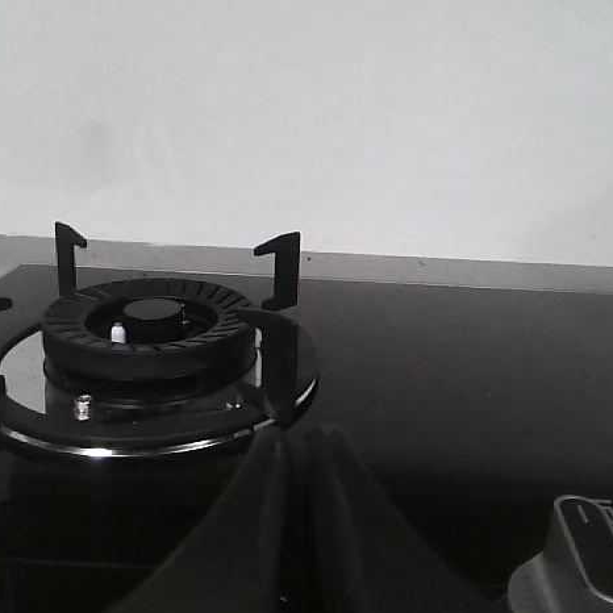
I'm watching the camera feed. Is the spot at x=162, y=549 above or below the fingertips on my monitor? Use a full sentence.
The spot at x=162, y=549 appears below the fingertips in the frame.
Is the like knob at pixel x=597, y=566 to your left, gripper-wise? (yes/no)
no
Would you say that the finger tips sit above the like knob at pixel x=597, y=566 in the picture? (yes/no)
Yes.
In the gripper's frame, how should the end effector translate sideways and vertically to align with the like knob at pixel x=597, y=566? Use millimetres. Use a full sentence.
It's 79 millimetres right and 57 millimetres down in the gripper's frame.
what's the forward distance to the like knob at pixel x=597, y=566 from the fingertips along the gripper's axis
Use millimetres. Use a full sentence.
Along where the gripper points, the separation between its tips and the like knob at pixel x=597, y=566 is 37 millimetres.
